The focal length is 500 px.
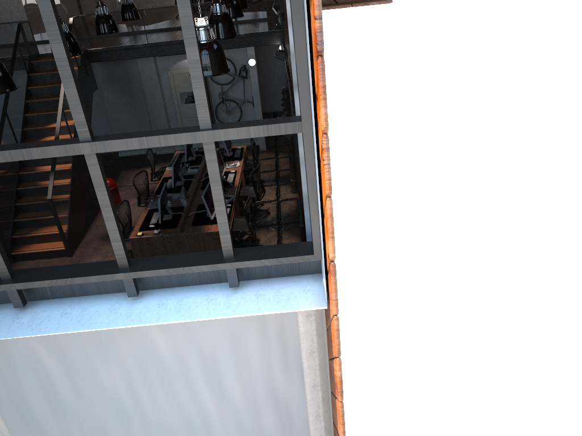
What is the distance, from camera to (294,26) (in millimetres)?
2313

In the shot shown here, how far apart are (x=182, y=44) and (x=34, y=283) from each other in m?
9.95

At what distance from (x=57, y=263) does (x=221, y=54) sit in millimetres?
6300

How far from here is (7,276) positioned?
2.97 m

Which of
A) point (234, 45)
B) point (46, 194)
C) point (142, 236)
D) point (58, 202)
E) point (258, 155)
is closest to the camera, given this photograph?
point (142, 236)

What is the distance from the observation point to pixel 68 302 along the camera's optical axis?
3.13m

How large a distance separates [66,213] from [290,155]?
4.68 metres

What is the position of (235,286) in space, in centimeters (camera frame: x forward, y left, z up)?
(307, 34, -42)

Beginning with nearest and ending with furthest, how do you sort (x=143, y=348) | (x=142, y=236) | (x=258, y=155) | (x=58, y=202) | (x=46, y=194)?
(x=143, y=348), (x=142, y=236), (x=58, y=202), (x=46, y=194), (x=258, y=155)

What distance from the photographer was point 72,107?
8.22 ft

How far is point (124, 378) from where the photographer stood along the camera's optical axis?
3.87 m

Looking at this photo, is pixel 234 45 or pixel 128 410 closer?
pixel 128 410

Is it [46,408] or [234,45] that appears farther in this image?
[234,45]

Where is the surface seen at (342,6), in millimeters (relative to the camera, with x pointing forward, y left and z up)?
(4424, -452, 1858)

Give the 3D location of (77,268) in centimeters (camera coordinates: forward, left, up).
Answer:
(301, 128, -30)

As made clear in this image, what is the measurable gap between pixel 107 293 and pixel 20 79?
952 cm

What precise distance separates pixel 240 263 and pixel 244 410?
1734mm

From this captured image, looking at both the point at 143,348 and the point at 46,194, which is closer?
the point at 143,348

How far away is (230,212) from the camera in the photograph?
923 centimetres

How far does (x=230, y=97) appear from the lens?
44.2 ft

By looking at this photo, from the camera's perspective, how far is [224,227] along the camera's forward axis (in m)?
2.87

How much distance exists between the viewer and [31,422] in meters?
4.06

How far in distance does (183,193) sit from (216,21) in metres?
3.74
